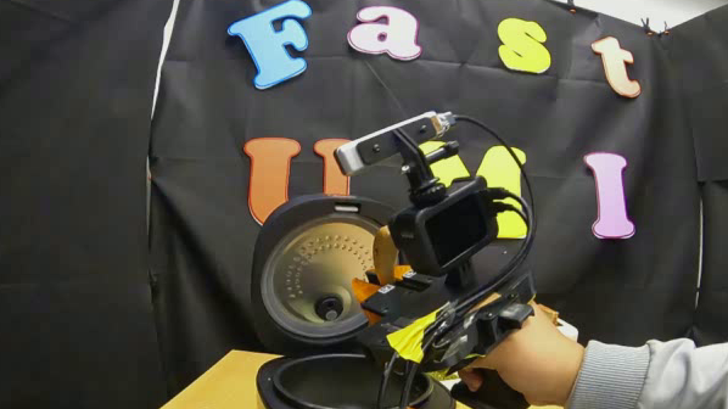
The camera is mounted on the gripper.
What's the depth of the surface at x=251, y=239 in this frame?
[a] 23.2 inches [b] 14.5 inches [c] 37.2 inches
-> [c]
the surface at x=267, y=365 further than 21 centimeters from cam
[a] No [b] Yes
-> [b]
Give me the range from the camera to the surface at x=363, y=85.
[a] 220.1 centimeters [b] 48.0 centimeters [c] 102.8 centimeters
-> [c]
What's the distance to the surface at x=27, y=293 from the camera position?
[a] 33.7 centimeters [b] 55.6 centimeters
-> [b]
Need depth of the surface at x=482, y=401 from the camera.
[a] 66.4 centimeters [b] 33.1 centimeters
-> [b]
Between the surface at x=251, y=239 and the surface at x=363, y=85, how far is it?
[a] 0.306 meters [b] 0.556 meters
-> [b]
